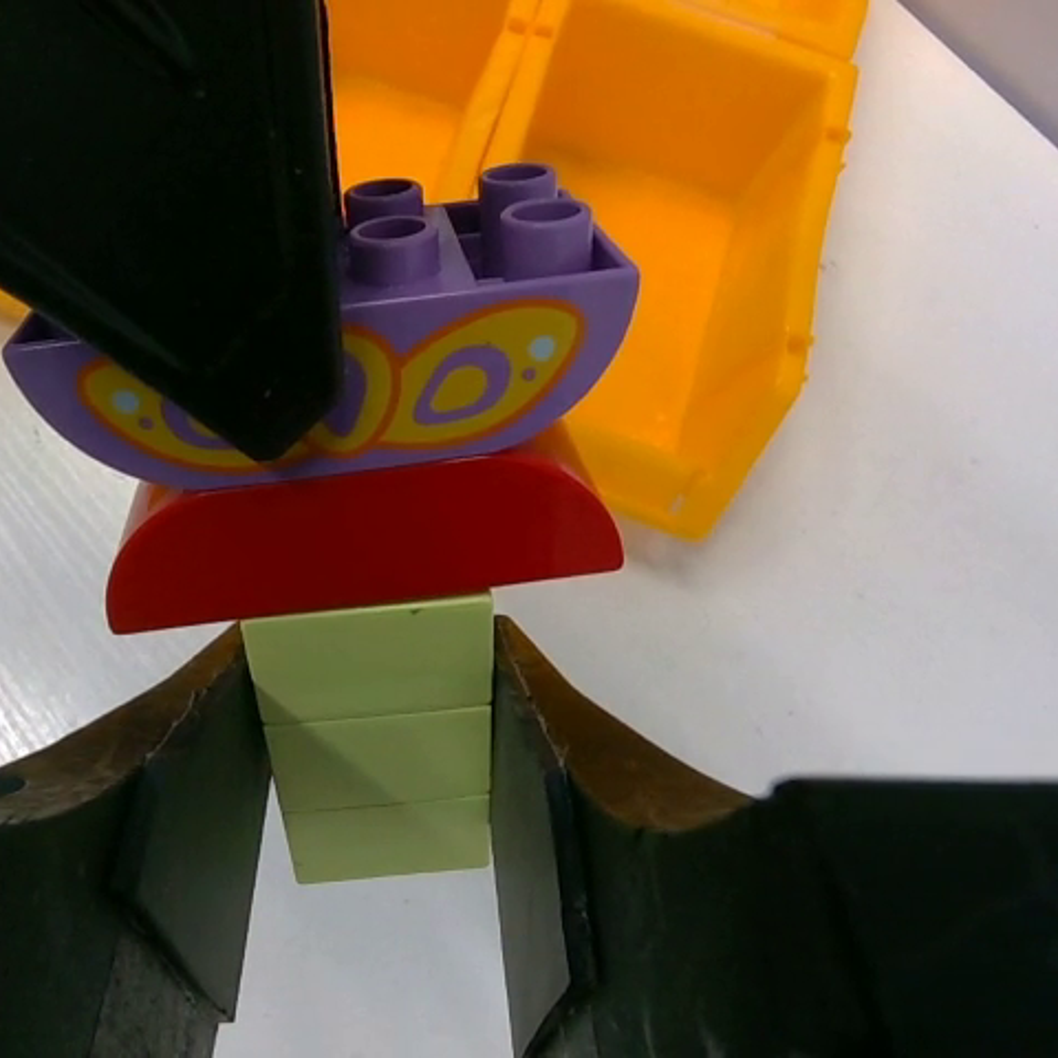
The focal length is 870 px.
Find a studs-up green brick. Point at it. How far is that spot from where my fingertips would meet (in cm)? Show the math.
Where the fingertips would meet: pixel (380, 632), depth ≈ 14.9 cm
Studs-up green brick: pixel (411, 655), depth ≈ 11.8 cm
Ahead = object depth - fingertip depth = 11.8 - 14.9 = -3.1 cm
Right of the fingertips ≈ 0.5 cm
Down from the fingertips ≈ -0.1 cm
Straight-line distance = √(ahead² + right² + down²) = √((-3.1)² + 0.5² + (-0.1)²) = 3.1 cm
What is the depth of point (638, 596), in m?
0.334
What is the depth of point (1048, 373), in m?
0.376
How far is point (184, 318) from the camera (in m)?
0.077
